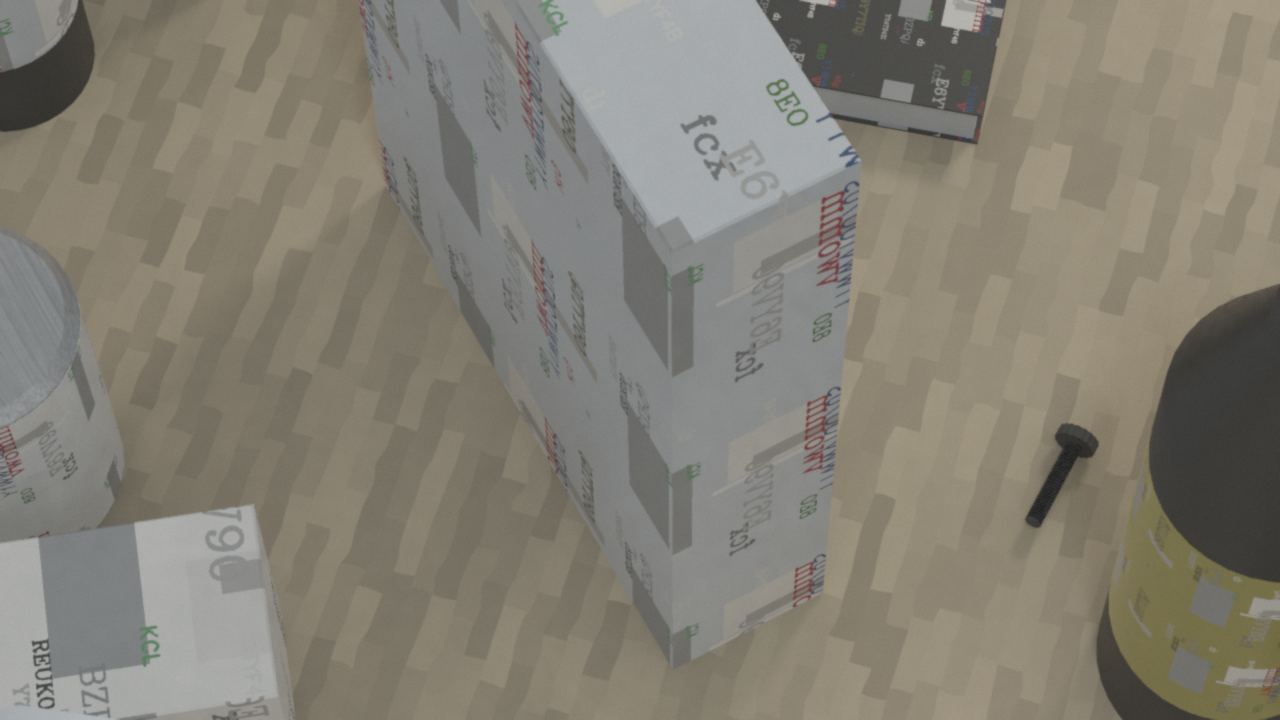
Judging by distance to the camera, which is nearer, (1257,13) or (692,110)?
(692,110)

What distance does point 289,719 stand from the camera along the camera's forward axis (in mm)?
1149

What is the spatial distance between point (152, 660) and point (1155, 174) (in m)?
0.40

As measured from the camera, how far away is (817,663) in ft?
3.94

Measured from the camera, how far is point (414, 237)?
127.2 cm

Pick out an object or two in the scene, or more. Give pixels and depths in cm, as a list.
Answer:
- box (641, 273): 98.2 cm

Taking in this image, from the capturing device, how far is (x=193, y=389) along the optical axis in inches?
49.08

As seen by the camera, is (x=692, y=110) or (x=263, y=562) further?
(x=263, y=562)

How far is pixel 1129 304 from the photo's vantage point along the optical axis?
125.8 cm

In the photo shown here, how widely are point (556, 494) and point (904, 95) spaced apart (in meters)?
0.18

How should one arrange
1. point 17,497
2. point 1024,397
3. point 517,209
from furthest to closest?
1. point 1024,397
2. point 17,497
3. point 517,209

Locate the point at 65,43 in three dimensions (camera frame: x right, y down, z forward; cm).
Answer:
(-19.7, -10.8, 126.7)

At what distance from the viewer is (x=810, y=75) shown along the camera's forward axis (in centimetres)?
127.5

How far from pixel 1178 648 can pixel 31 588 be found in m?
0.35

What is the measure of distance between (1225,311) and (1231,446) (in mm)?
41

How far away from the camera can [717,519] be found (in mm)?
1109

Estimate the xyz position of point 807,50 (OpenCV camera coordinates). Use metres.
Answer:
(0.058, -0.107, 1.280)

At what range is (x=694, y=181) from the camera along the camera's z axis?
3.117 feet
